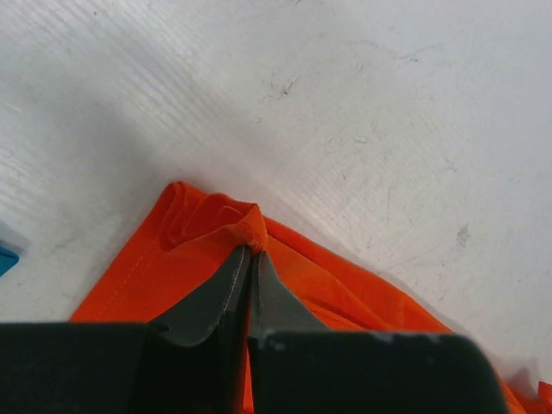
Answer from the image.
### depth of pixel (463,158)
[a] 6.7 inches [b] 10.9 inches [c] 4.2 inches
[b]

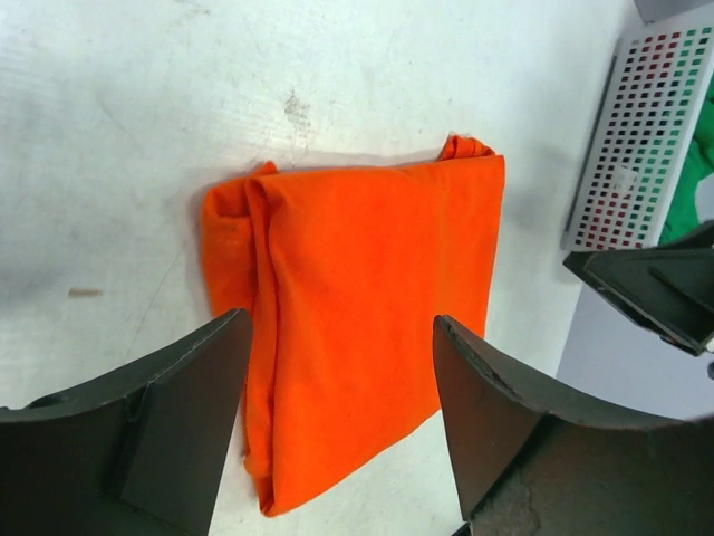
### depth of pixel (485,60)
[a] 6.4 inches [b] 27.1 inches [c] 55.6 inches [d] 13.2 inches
[d]

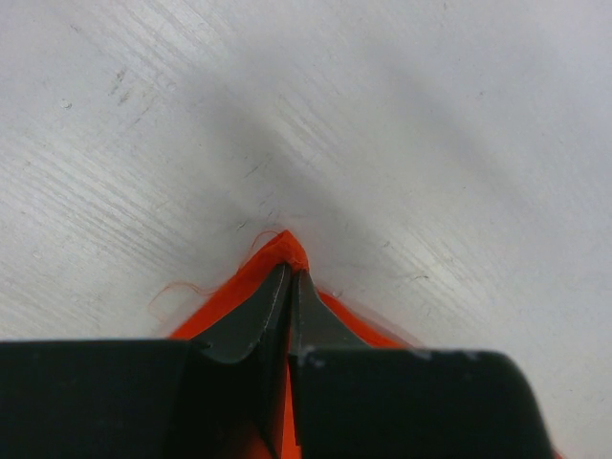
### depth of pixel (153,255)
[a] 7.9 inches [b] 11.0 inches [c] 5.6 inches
[c]

